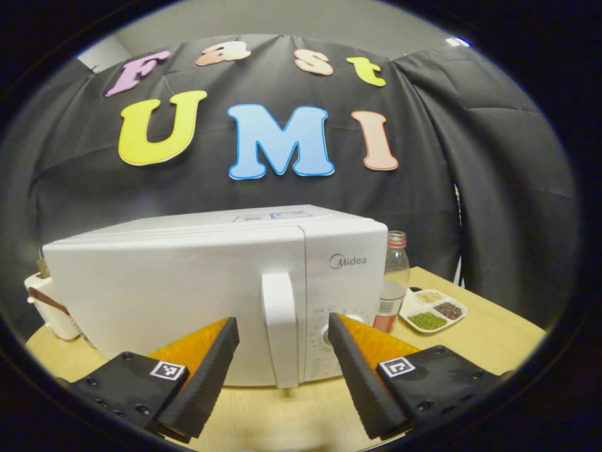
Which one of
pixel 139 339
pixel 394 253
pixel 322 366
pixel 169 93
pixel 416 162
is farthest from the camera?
pixel 416 162

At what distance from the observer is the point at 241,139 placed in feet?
1.95

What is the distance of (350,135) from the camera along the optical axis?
71.9 cm

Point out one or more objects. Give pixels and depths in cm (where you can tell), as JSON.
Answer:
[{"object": "clear glass bottle", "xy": [394, 279]}, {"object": "vertical white door handle", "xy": [279, 326]}, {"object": "light wooden bench", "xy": [481, 343]}, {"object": "white microwave oven", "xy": [217, 282], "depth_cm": 15.3}, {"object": "cream-coloured container", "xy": [49, 308]}, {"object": "small white divided dish", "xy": [435, 310], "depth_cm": 36.0}]

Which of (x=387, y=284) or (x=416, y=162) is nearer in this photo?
(x=387, y=284)

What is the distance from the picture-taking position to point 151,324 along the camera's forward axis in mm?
145

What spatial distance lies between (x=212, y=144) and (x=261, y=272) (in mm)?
594

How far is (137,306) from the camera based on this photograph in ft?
0.45

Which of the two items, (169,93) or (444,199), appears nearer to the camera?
(169,93)

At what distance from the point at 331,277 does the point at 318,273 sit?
0.01 meters

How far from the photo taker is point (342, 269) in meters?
0.17

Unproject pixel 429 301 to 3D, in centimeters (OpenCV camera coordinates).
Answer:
(33.5, 21.2, 40.2)

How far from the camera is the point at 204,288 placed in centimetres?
15.2

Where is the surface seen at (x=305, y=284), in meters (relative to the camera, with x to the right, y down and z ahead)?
(0.005, 0.058, 0.168)

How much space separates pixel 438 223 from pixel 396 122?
58.4cm

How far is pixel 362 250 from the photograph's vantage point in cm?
17.2

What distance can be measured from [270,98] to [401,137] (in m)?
0.62

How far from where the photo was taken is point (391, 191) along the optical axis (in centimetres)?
76.8
